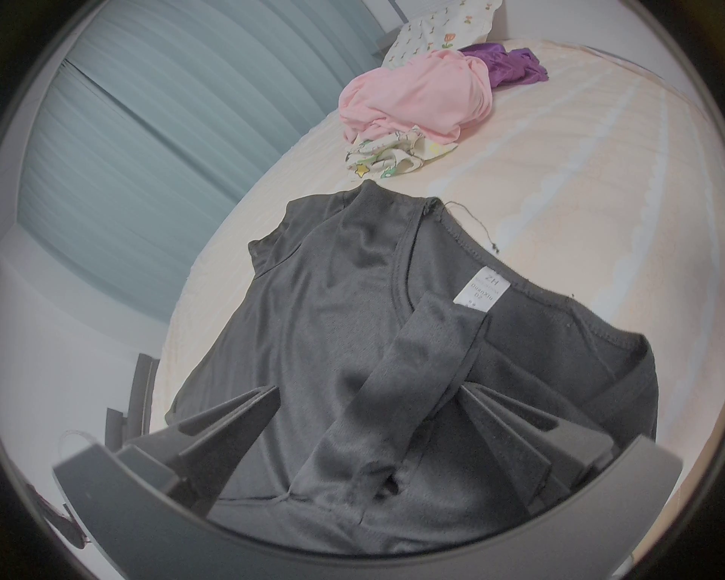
<question>Can you estimate how far pixel (440,418) is from pixel (429,283) (cm)? Roughly is fine. Answer in JSON.</question>
<answer>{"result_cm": 8}</answer>
<question>distance from camera to pixel (429,283) (cm)? Roughly is fine. Answer in JSON.</question>
<answer>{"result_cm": 12}</answer>
<question>Guess how far pixel (398,182) is from the lens. Report lengths in cm. Roughly is fine. Answer in JSON.</question>
<answer>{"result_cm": 19}</answer>
<question>Find the distance between pixel (373,134) and the camera. Report lengths in cm. Roughly is fine. Answer in JSON.</question>
<answer>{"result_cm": 23}</answer>
<question>Tell me the distance from the viewpoint to pixel (440,418). Report lengths in cm. Roughly is fine. Answer in JSON.</question>
<answer>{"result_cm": 9}</answer>
